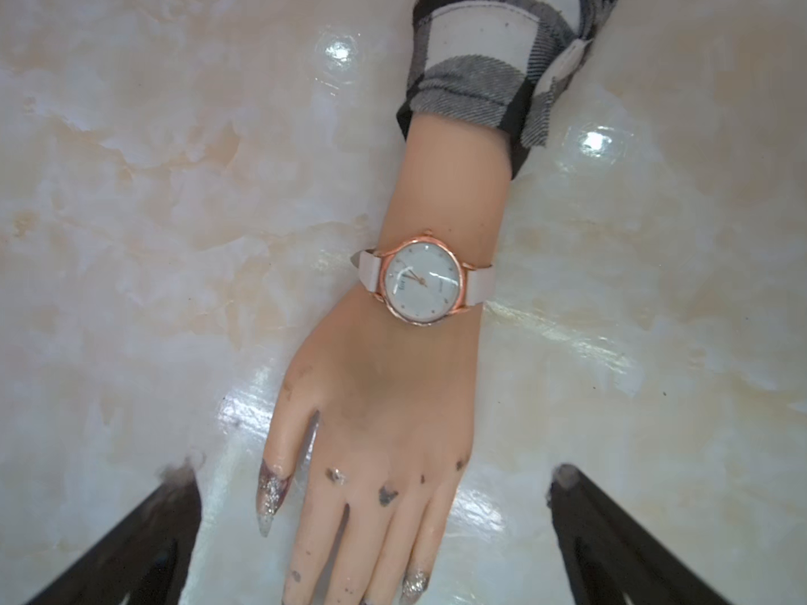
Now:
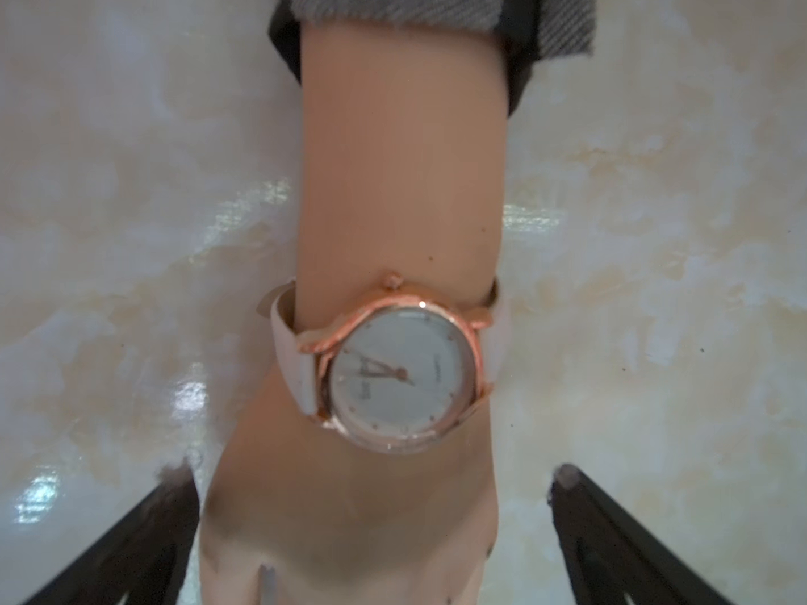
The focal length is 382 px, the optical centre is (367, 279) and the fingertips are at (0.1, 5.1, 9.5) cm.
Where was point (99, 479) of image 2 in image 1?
[232, 341]
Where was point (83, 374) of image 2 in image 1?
[245, 275]
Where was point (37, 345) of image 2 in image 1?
[228, 251]
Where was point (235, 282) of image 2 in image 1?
[341, 245]
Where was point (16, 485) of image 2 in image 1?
[189, 329]
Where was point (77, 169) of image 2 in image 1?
[279, 163]
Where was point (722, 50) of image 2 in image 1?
[691, 178]
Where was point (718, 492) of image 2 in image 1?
[678, 532]
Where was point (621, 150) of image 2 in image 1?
[606, 225]
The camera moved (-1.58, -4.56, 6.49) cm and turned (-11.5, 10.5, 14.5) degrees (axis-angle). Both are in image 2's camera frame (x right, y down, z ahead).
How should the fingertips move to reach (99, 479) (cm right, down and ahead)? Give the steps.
In image 1: (232, 341)
Lens distortion: small
Without the rotation = (232, 341) rotated by (11.5, -10.5, -14.5) degrees = (163, 309)
Disparity in y = 309 - 479 = -170 px
Pixels from centre = 309 - 279 = 30 px
Depth = (focal length * move down - pixels from centre * move ahead) / disparity = (382 * (-4.56) - 30 * 6.49) / (-170) = (-1741.92 - 194.7) / (-170) = -1936.62 / (-170) = 11.4 cm
Right of the camera ≈ -8.0 cm
Down from the camera ≈ 5.6 cm
Offset = (right, down, depth) - fingertips = (-8.0, 5.6, 11.4) - (0.1, 5.1, 9.5) = (-8.1, 0.5, 1.9) cm
Between the fingers? no
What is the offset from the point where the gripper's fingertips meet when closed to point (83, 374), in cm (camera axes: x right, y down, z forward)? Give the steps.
In image 1: (245, 275)
Lens distortion: small
Without the rotation = (245, 275) rotated by (11.5, -10.5, -14.5) degrees = (153, 238)
Disparity in y = 238 - 374 = -136 px
Pixels from centre = 238 - 279 = -41 px
Depth = (focal length * move down - pixels from centre * move ahead) / disparity = (382 * (-4.56) - (-41) * 6.49) / (-136) = (-1741.92 - (-266.09)) / (-136) = -1475.83 / (-136) = 10.9 cm
Right of the camera ≈ -8.1 cm
Down from the camera ≈ 2.5 cm
Offset = (right, down, depth) - fingertips = (-8.1, 2.5, 10.9) - (0.1, 5.1, 9.5) = (-8.2, -2.6, 1.4) cm
Between the fingers? no
